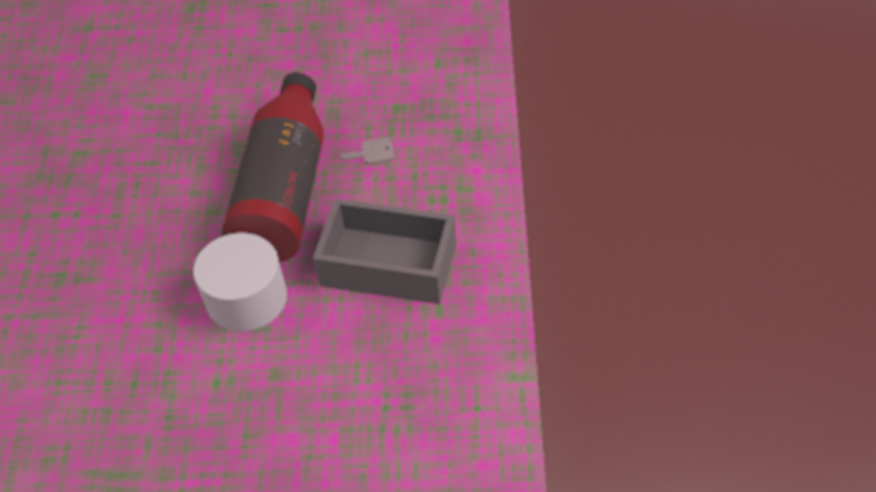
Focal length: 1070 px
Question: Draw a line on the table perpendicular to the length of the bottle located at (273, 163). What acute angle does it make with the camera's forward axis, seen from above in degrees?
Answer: 84 degrees.

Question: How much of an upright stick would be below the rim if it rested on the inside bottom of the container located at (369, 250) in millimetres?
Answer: 31 mm.

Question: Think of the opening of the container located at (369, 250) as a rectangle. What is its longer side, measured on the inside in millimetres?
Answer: 88 mm.

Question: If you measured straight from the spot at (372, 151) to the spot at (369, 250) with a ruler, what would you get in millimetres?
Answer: 111 mm.

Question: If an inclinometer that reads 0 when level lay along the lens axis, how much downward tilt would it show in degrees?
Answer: 51 degrees.

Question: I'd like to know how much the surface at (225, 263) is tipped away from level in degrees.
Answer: 0 degrees.

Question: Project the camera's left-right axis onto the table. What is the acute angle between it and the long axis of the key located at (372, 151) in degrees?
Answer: 10 degrees.

